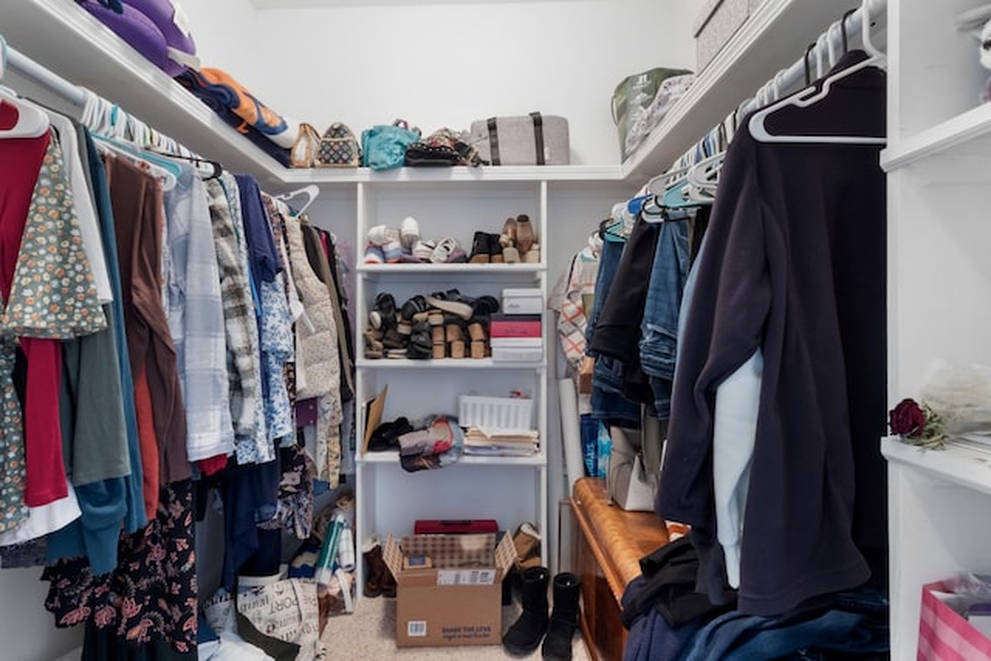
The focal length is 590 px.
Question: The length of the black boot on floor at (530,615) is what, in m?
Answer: 0.30 metres

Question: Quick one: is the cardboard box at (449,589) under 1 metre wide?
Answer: Yes

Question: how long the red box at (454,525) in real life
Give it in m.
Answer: 0.33 metres

